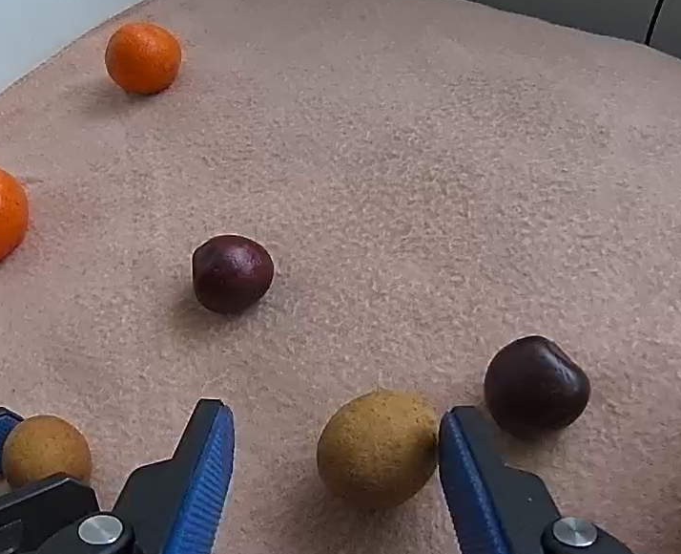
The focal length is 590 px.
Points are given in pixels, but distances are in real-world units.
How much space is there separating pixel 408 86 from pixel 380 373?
0.128m

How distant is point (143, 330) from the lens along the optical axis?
0.176 metres

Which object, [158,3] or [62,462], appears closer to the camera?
[62,462]

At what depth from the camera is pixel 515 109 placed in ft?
0.689

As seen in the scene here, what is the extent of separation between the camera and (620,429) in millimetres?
132

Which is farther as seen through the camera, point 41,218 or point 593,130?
point 41,218

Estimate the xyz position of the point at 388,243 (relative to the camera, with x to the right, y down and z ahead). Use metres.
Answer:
(0.015, -0.011, 0.182)

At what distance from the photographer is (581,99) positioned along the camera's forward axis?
0.680 ft

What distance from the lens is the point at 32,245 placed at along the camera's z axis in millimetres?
214

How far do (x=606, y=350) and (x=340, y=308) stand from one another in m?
0.076

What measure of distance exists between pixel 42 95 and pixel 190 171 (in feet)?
0.439

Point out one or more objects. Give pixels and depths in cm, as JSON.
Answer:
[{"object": "dark plum", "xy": [537, 384], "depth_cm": 12.7}]

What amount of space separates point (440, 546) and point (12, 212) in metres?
0.194

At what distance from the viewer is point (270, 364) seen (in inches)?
6.43

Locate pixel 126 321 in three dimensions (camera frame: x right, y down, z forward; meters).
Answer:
(-0.068, 0.014, 0.179)

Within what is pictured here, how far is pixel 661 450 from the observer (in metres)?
0.127

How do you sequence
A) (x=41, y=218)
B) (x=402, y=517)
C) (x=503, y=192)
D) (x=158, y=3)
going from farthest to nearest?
(x=158, y=3) > (x=41, y=218) > (x=503, y=192) > (x=402, y=517)

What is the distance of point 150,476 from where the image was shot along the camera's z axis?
0.303 ft
